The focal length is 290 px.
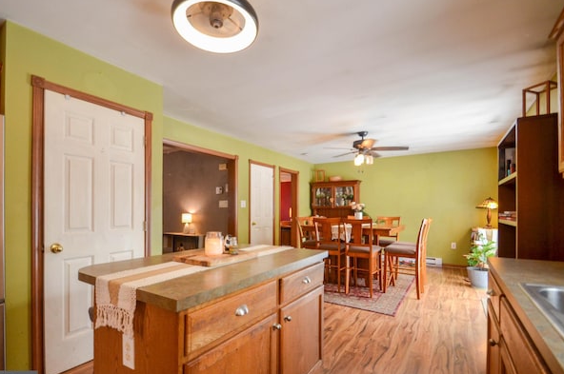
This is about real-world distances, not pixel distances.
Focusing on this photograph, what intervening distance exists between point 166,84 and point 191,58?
1.88 ft

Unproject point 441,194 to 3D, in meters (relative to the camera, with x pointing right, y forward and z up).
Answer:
(3.09, 5.60, -0.15)

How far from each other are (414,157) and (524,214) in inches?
172

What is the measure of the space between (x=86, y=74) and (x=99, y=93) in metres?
0.15

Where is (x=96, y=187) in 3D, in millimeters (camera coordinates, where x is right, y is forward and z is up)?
(-1382, 2109, -7)

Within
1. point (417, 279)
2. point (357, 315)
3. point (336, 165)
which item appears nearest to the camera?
point (357, 315)

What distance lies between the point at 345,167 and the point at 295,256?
5.13 meters

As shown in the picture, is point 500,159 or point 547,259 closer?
point 547,259

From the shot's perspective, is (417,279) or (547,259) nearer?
(547,259)

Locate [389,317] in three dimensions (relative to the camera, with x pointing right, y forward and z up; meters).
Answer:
(1.10, 2.95, -1.34)

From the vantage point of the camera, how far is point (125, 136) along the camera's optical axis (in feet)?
7.58

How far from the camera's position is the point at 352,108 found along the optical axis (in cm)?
316

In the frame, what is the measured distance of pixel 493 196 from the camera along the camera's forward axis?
520 cm

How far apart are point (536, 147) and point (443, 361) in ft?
5.34

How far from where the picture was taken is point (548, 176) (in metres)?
1.71

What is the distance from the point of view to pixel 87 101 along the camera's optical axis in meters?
2.06

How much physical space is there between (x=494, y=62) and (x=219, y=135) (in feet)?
10.7

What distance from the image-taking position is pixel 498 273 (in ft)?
4.69

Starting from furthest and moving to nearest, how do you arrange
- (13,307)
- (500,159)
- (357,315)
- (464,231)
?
(464,231)
(357,315)
(500,159)
(13,307)

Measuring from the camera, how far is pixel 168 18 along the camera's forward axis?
5.52ft

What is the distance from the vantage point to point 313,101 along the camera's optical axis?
116 inches

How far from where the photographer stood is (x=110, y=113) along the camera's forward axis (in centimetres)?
221

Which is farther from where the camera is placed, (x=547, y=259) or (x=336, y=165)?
(x=336, y=165)
